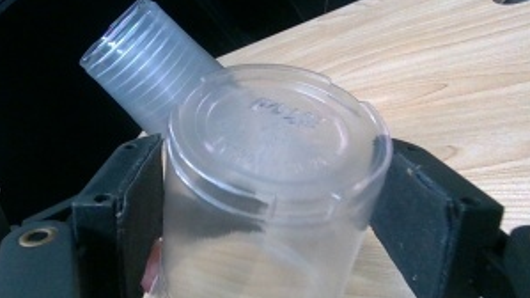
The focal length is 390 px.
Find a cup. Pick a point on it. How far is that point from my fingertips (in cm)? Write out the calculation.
Where the fingertips would meet: pixel (258, 169), depth ≈ 11.2 cm
Cup: pixel (146, 62), depth ≈ 18.7 cm
Forward = object depth − fingertip depth = 18.7 − 11.2 = 7.5 cm
Right of the fingertips ≈ -4.8 cm
Down from the fingertips ≈ -4.7 cm
Total distance = √(forward² + right² + down²) = √(7.5² + (-4.8)² + (-4.7)²) = 10.1 cm
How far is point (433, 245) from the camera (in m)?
0.076
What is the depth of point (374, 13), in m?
0.422
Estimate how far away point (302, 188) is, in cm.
7.7
